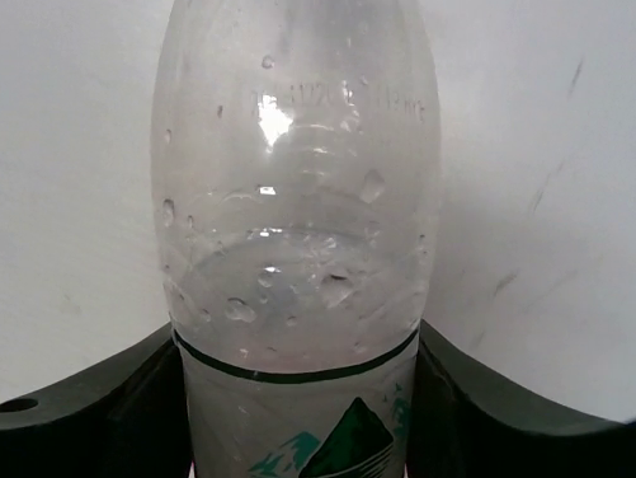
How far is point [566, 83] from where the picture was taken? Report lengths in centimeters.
Roughly 18.1cm

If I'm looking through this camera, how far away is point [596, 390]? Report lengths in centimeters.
Roughly 20.1cm

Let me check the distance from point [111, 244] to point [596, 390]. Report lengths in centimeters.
Roughly 20.9cm

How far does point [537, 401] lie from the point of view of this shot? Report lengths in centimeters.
Roughly 7.7cm

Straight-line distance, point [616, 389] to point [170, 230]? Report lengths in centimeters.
Roughly 19.1cm

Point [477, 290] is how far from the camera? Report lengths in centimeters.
Roughly 19.7cm

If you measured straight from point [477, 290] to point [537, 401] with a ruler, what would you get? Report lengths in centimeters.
Roughly 12.4cm

